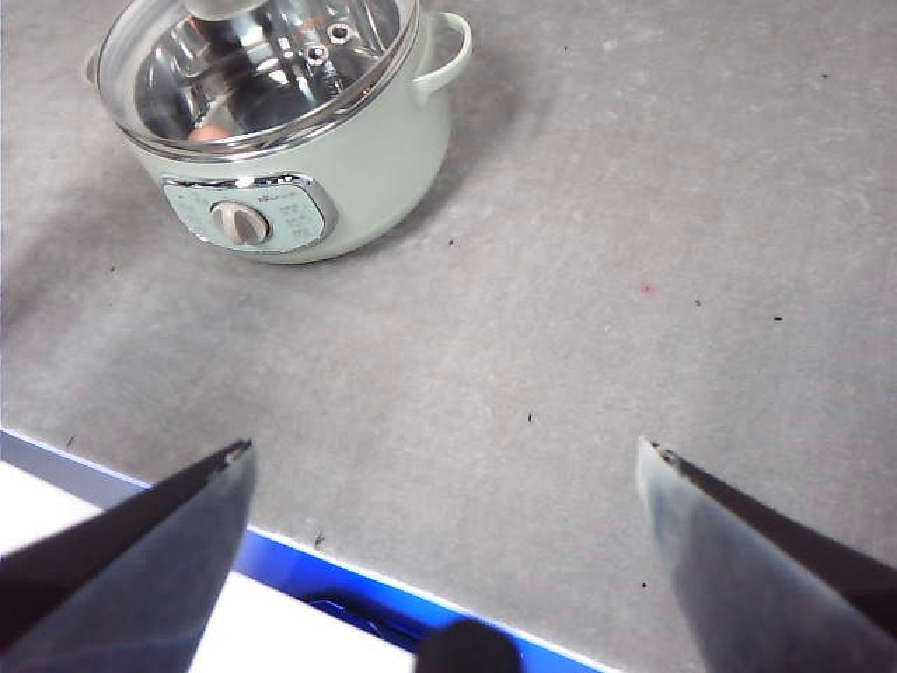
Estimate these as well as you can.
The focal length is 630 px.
How far is the pot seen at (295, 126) from the end effector fingertips in centimetres? A rough figure will do.
33
In order to align with the knob seen at (241, 223), should the arm translate left or right?
left
The knob seen at (241, 223): still ahead of the fingertips after they advance 40 centimeters in the direction they face? Return a boolean.
false
